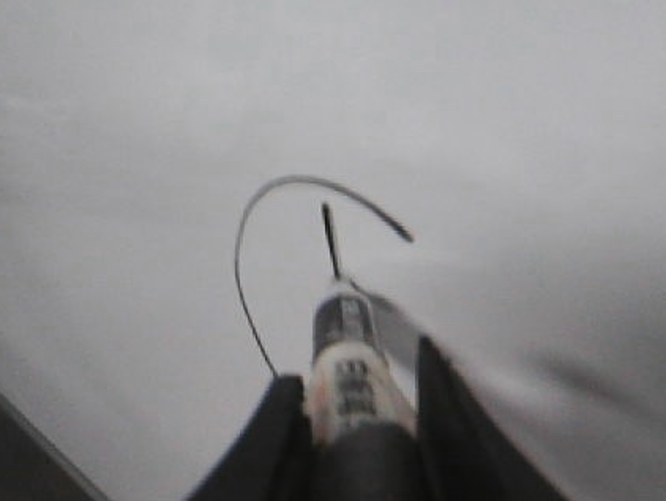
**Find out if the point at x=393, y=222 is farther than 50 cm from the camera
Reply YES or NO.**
NO

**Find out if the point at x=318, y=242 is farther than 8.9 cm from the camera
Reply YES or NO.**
YES

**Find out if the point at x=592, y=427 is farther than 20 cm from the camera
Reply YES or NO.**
NO

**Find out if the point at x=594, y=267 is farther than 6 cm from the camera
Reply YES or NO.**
YES

